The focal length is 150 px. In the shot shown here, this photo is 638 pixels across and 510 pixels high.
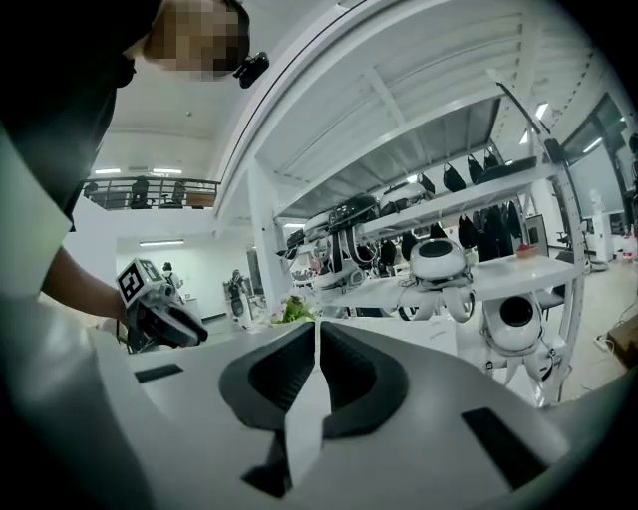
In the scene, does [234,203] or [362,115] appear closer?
[362,115]

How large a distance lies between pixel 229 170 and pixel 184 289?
3491 millimetres

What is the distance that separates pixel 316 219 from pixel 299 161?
1.56 meters

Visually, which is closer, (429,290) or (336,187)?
(429,290)

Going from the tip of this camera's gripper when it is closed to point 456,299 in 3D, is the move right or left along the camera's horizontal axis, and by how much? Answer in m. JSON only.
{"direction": "right", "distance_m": 0.571}

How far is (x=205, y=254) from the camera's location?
382.3 centimetres

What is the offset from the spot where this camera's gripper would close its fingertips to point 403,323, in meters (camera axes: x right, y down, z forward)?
(0.281, 0.180, 0.322)

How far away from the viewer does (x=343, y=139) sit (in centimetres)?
177.5

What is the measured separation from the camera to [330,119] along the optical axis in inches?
54.92

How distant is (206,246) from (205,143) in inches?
123.17

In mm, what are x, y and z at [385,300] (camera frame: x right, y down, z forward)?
(348, 256, 738)

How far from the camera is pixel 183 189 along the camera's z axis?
2818 millimetres

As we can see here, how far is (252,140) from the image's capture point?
4.890 feet

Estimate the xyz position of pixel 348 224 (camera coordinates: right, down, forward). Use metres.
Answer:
(0.159, -0.149, 0.807)

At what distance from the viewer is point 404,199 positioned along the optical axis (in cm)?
65.5

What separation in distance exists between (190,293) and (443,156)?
5.42 metres

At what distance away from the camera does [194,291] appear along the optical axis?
3414 mm

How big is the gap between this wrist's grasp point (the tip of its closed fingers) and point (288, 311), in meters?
0.41

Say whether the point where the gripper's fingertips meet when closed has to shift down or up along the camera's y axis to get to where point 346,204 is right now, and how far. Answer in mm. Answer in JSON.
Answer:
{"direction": "up", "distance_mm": 325}

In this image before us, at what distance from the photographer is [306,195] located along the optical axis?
1.12 metres

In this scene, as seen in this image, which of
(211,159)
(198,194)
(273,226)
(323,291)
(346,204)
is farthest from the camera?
(211,159)

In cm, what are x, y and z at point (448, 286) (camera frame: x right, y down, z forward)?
(58.5, 15.7, 55.4)

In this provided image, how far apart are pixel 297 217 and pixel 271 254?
0.52 m

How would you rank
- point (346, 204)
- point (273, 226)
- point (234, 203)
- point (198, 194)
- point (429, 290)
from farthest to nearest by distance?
point (198, 194) → point (234, 203) → point (273, 226) → point (346, 204) → point (429, 290)

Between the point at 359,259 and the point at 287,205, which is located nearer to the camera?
the point at 359,259

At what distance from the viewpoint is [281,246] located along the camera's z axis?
4.824 ft

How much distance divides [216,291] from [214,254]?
1.09m
